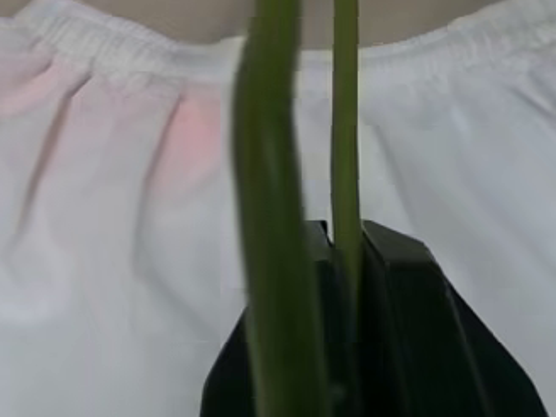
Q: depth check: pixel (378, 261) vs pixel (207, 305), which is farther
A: pixel (207, 305)
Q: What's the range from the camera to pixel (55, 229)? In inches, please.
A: 9.0
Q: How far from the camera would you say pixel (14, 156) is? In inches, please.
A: 9.7
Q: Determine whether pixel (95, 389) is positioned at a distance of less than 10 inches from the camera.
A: Yes
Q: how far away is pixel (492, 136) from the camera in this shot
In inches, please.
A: 9.8
